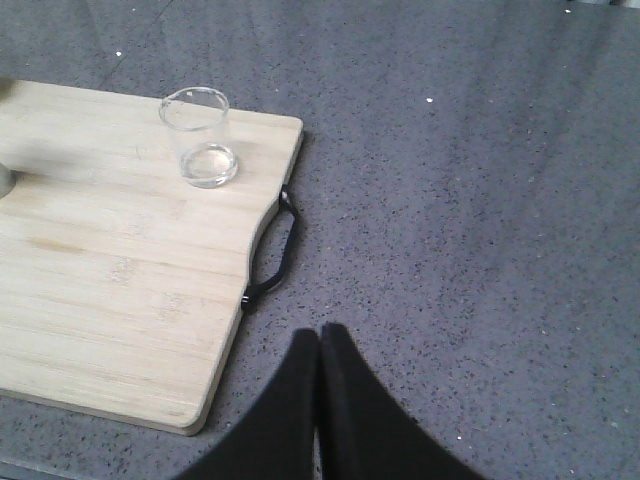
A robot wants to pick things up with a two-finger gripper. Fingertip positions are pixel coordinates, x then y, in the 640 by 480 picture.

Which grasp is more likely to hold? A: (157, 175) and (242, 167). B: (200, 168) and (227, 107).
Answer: B

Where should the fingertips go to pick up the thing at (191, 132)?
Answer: [[152, 143], [246, 128]]

